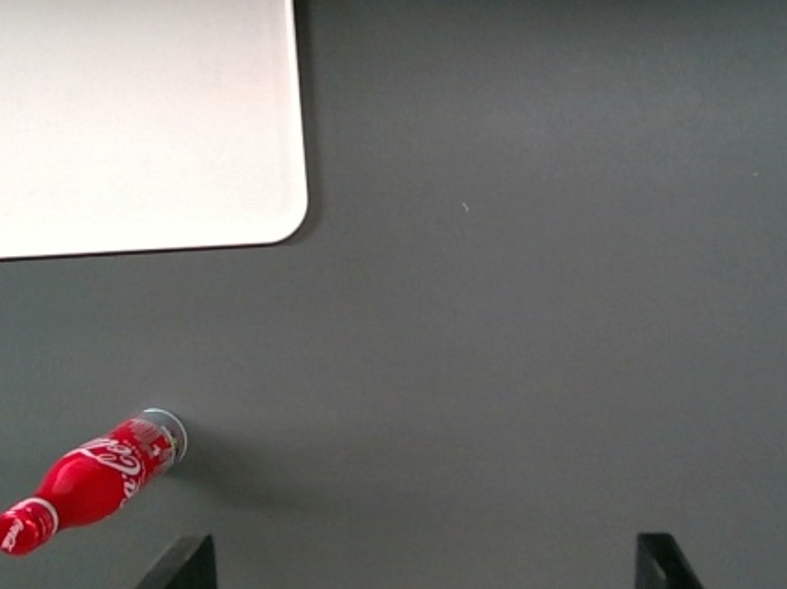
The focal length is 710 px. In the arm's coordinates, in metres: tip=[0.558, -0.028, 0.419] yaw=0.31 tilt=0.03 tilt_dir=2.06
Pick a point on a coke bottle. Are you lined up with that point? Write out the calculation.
Coke bottle: at (104, 471)
Spot straight below the gripper: (457, 317)
Gap right in the image ≈ -0.240 m
Gap up in the image ≈ -0.087 m
Image right, in the arm's axes = (cos(yaw), sin(yaw)) = (cos(0.31), sin(0.31)) = (0.952, 0.305)
Image up, in the arm's axes = (-sin(yaw), cos(yaw)) = (-0.305, 0.952)
Move = gap right · image right + gap up · image up = -0.240 · (0.952, 0.305) + (-0.087) · (-0.305, 0.952) = (-0.202, -0.156) m
Goal = tip + move = (0.558, -0.028) + (-0.202, -0.156) = (0.356, -0.184) m
Distance to move = √((-0.202)² + (-0.156)²) = 0.255 m
Lined up (within 0.02 m)? 0.255 ≥ 0.02, so no
